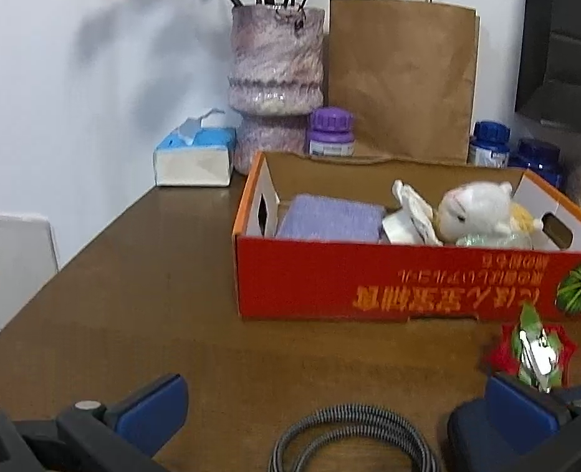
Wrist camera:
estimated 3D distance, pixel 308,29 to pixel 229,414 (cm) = 48.0
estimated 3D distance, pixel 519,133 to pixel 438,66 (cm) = 19.4
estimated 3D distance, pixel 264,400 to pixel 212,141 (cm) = 41.5
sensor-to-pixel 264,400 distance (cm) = 27.7
